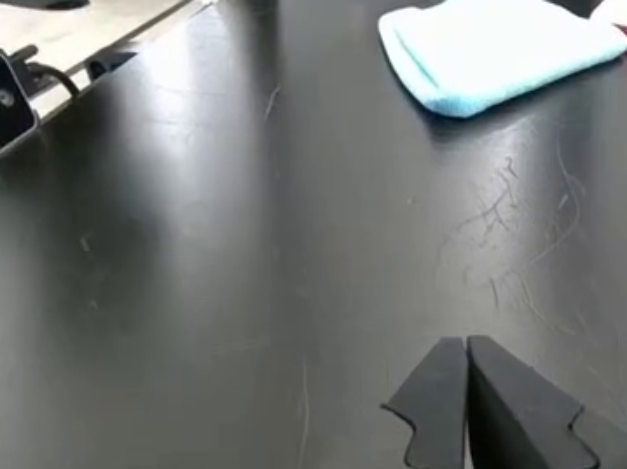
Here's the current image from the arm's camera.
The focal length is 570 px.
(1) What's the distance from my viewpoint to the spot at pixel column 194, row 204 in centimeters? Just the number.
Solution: 27.9
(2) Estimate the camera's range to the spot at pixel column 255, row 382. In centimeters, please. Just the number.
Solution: 19.0
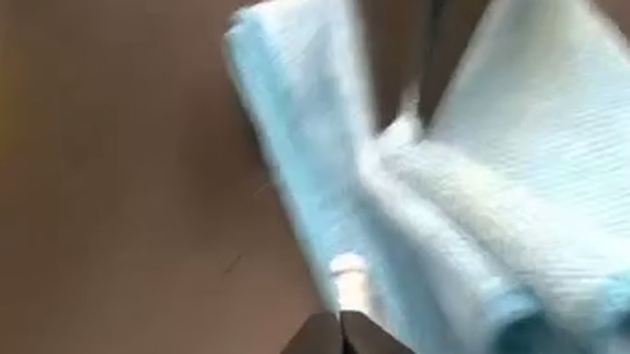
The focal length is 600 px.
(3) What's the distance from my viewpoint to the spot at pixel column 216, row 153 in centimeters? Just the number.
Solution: 17.0
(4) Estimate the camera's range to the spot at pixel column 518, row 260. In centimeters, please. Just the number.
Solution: 12.0
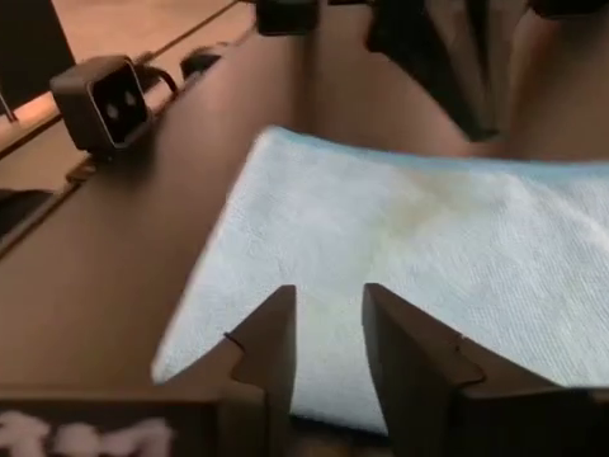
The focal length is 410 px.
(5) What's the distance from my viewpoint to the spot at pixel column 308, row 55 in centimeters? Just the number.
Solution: 36.3
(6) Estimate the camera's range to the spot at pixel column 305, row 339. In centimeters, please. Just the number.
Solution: 15.6
